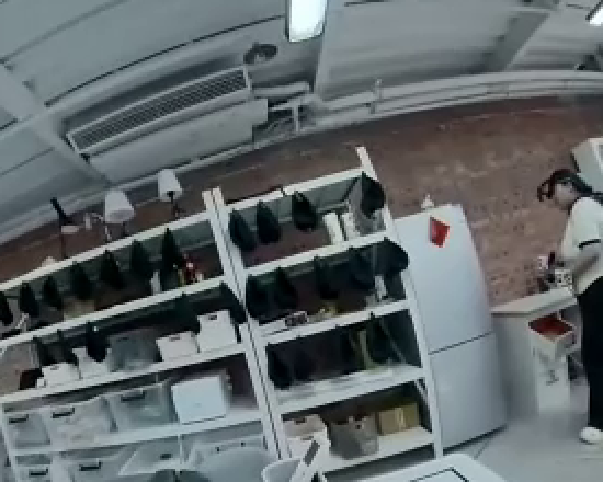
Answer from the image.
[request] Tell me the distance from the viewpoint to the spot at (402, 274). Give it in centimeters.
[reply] Close to 221.4 centimeters.
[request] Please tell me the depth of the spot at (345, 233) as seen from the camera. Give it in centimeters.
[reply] It's roughly 228.6 centimeters from the lens.
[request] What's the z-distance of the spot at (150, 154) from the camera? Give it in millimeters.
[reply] Around 2541 millimeters.
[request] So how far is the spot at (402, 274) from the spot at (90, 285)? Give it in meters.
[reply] My estimate is 2.113 meters.
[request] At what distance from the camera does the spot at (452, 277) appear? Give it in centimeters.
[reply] It's about 228.3 centimeters away.
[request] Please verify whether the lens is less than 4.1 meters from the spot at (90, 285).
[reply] yes
